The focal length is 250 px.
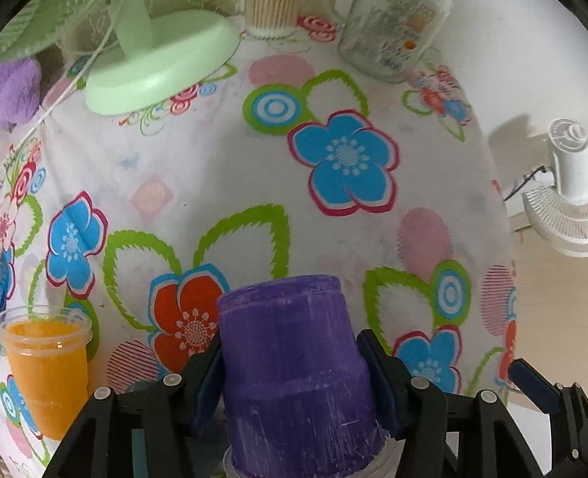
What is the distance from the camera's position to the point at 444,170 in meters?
0.19

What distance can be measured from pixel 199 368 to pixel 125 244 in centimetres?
11.5

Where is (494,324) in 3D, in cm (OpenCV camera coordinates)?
(18.1, 7.0, 16.1)

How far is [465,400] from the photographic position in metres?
0.06

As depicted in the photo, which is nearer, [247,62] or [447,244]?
[447,244]

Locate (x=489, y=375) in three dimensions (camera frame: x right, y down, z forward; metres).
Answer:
(0.179, 0.116, 0.150)

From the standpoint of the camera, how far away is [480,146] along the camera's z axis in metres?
0.20

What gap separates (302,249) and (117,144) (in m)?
0.18

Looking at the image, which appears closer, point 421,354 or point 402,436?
point 402,436

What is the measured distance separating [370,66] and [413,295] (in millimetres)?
203

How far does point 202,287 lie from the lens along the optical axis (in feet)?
0.48

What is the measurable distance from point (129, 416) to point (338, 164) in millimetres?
185

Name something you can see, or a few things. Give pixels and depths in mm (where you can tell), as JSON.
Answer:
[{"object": "flowered tablecloth", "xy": [250, 186], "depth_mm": 163}, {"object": "glass jar", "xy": [393, 30]}, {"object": "white fan", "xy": [573, 193]}, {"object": "cotton swab tub", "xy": [271, 10]}, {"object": "purple cup", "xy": [295, 377], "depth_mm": 69}]

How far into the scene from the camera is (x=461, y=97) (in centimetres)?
22.1

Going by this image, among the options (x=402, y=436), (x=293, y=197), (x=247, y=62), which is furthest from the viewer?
(x=247, y=62)

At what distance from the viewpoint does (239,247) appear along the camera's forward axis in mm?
153

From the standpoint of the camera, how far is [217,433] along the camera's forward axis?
12.2cm

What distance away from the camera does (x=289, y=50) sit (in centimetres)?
20.1
